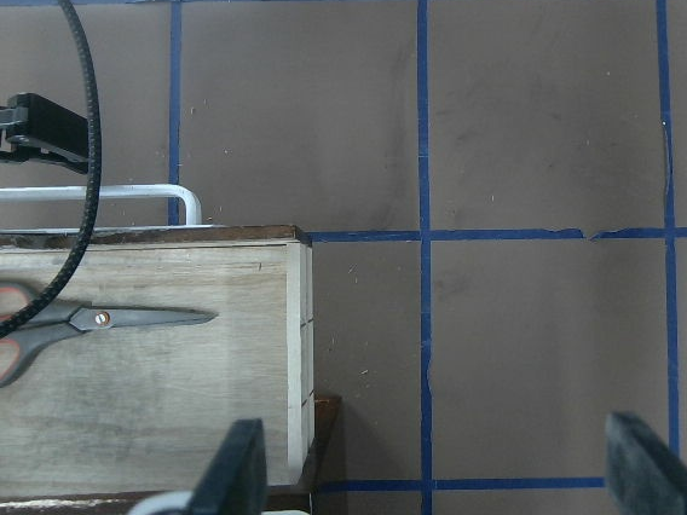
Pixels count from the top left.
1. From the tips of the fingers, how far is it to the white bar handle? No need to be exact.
32 centimeters
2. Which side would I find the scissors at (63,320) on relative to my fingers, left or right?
Left
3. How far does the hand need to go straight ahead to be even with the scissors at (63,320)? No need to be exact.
25 centimeters
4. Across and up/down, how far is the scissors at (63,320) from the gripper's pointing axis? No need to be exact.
Left: 25 centimeters, down: 4 centimeters
